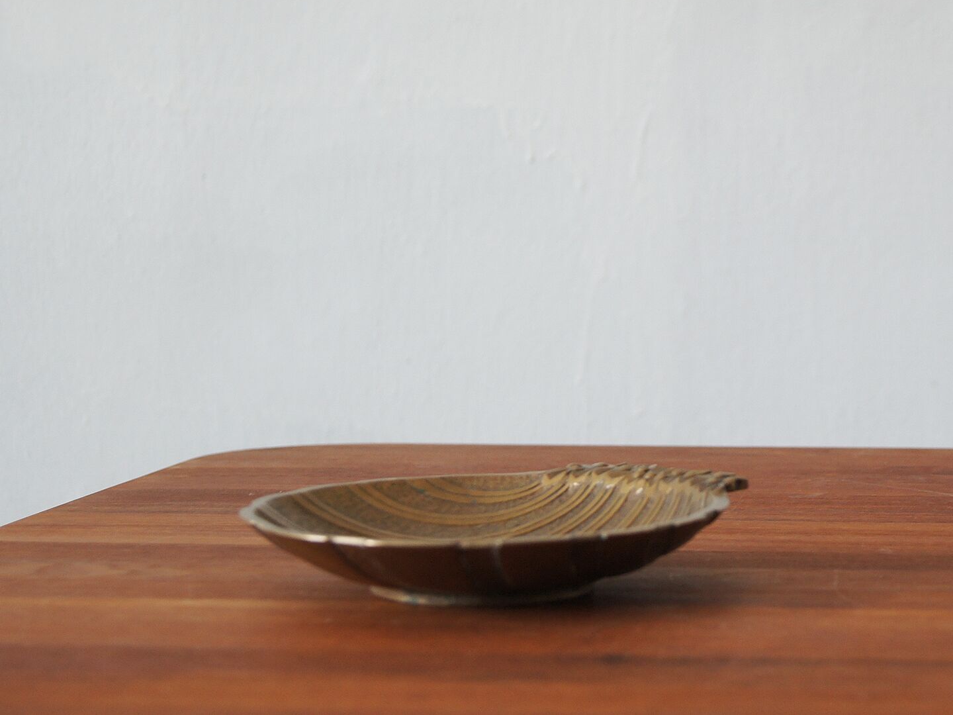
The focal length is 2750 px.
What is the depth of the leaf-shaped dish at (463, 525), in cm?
86.8
